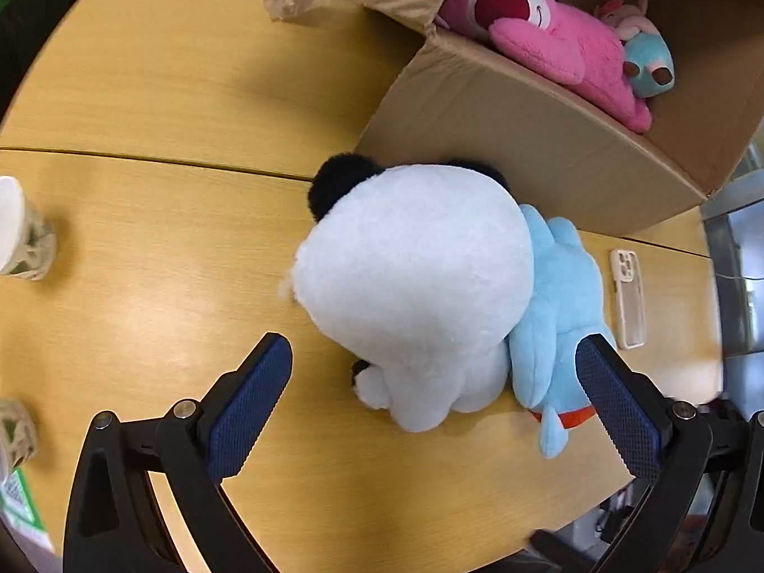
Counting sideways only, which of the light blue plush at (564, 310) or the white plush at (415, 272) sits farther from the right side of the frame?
The white plush
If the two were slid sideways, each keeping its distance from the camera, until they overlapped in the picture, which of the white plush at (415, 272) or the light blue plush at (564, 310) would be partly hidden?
The light blue plush
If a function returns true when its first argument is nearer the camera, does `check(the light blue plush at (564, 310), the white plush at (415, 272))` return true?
No
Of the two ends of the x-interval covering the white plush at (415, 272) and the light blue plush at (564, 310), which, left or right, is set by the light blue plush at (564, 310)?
Right
